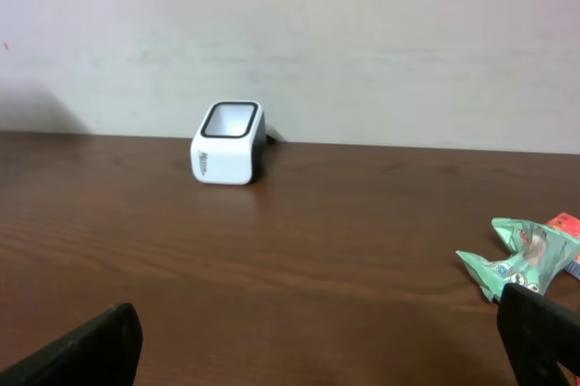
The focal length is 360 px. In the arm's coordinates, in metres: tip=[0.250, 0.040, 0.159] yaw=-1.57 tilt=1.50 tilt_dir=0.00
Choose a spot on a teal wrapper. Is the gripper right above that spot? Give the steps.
Teal wrapper: pixel (544, 247)
Spot straight below the gripper: below the picture
Error right in the picture ≈ 0.203 m
Error up in the picture ≈ 0.181 m
Picture right, in the arm's axes = (cos(yaw), sin(yaw)) = (cos(-1.57), sin(-1.57)) = (0.001, -1.000)
Picture up, in the arm's axes = (-sin(yaw), cos(yaw)) = (1.000, 0.001)
Move = error right · picture right + error up · picture up = 0.203 · (0.001, -1.000) + 0.181 · (1.000, 0.001) = (0.181, -0.203) m
Goal = tip + move = (0.250, 0.040) + (0.181, -0.203) = (0.431, -0.163) m
Length of the move = √(0.181² + (-0.203)²) = 0.272 m
Lined up (within 0.02 m)? 0.272 ≥ 0.02, so no
